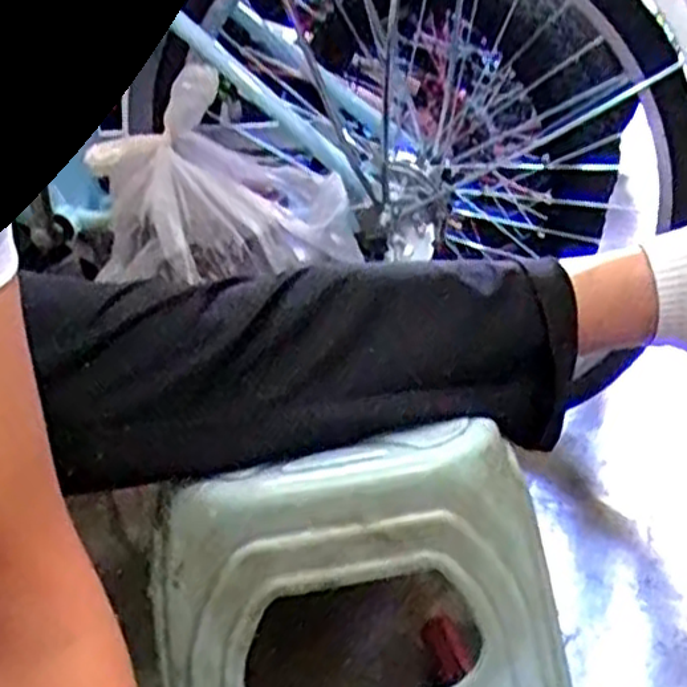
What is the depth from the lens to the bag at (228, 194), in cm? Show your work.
Edges: (92, 173), (335, 173)
True size across the line of sight ≈ 20.6 cm
Size in the image = 335 - 92 = 243 px
Focal length ≈ 880 px
Distance = focal length · true size / size in the image = 880 · 20.6 / 243 = 74.6 cm
